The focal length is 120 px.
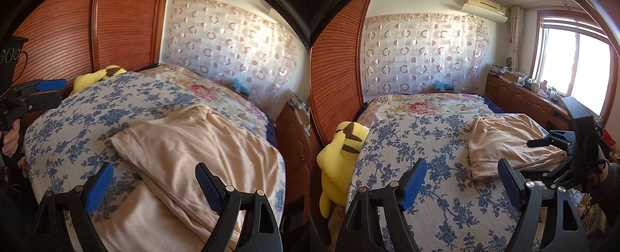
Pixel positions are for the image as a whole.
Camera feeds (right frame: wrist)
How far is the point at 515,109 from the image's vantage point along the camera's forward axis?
1673 millimetres

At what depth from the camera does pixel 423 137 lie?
1.001 ft

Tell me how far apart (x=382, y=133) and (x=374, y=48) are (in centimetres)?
195.2

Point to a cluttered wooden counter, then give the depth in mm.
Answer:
[523,95], 1489 mm

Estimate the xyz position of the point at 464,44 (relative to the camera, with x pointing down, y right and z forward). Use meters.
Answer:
(-1.474, 0.050, 1.673)

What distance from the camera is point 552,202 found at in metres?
0.053

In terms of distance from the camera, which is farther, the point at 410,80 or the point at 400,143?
the point at 410,80

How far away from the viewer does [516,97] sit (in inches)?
63.70

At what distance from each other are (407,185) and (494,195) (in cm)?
17.7

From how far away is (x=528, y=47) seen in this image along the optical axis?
150.5cm

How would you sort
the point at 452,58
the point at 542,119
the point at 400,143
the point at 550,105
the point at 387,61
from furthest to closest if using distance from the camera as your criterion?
1. the point at 452,58
2. the point at 387,61
3. the point at 542,119
4. the point at 550,105
5. the point at 400,143

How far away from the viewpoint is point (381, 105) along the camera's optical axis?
0.934m

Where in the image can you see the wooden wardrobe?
(335, 77)

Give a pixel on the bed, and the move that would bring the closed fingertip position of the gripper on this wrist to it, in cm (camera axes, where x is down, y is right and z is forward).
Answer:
(430,147), offset (0.6, -7.5, 14.9)

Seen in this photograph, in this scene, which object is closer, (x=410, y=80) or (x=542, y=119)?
(x=542, y=119)

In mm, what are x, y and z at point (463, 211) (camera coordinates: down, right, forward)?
(133, 3, 164)

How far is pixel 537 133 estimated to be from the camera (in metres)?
0.359

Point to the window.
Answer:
[575,67]

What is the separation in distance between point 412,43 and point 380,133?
183.9 centimetres

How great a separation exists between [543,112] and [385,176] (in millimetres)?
1593

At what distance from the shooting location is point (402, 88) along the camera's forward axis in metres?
1.739
